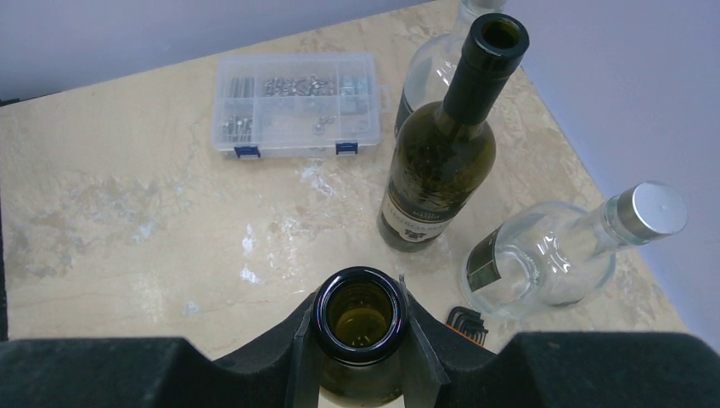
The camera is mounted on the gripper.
Range to point (120, 122)?
1: 19 inches 2: 10 inches
1
Is it point (704, 91) or point (196, 146) that's closer to the camera?
1: point (704, 91) 2: point (196, 146)
1
Estimate how far from the lens point (22, 246) is.
1: 3 inches 2: 9 inches 3: 5 inches 4: 16 inches
4
What's the range from the camera to point (312, 23)?
1: 6 inches 2: 43 inches 3: 11 inches 4: 22 inches
4
What depth does the camera see point (615, 60) at?
1: 31 inches 2: 16 inches
2
Point (357, 261): more than 29 inches from the lens or not?
1: Yes 2: No
2
Can you measure point (120, 122) to point (312, 23)?
1: 12 inches 2: 7 inches 3: 20 inches
1
